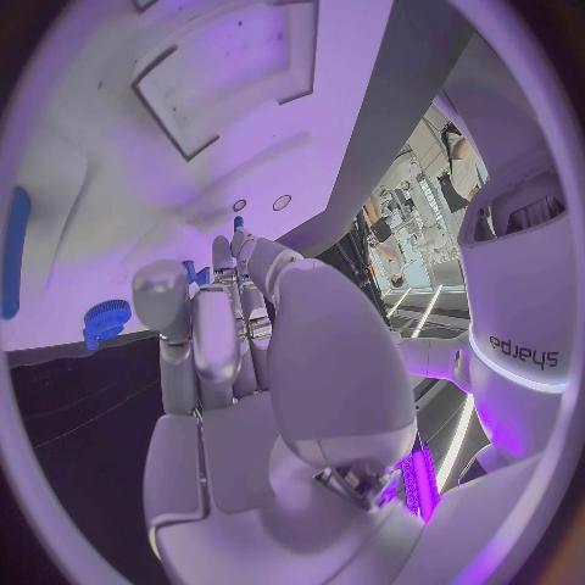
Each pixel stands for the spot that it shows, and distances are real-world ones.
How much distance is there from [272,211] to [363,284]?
62.4 cm

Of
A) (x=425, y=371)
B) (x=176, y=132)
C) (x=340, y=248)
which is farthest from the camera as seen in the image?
(x=340, y=248)

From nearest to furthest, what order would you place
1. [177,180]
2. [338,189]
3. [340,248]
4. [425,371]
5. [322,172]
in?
1. [177,180]
2. [322,172]
3. [338,189]
4. [425,371]
5. [340,248]

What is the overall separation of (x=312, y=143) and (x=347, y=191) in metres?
0.16

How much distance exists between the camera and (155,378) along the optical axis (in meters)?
0.59

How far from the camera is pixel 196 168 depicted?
81 mm

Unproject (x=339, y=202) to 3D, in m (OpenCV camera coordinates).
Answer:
(0.098, -0.132, 0.278)

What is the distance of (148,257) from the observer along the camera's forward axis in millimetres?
113

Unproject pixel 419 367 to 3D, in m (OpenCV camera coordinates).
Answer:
(0.367, 0.167, 0.345)

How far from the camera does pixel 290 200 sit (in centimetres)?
17.6

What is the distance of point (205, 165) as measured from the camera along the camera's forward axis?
8.3 centimetres

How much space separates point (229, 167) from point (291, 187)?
3.05 inches

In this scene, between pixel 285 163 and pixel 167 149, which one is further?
pixel 285 163

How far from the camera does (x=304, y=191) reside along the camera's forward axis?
178mm

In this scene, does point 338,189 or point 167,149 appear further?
point 338,189

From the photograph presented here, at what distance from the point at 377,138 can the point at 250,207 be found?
0.16m

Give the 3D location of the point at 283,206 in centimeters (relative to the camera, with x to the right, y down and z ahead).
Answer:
(-0.4, -7.8, 17.7)

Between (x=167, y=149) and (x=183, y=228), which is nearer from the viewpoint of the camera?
(x=167, y=149)

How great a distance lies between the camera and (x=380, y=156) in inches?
7.34

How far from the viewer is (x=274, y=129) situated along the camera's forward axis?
0.09 metres

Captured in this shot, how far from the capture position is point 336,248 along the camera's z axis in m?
0.71

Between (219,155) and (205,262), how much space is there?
121 mm

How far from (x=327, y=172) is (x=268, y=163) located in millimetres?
87
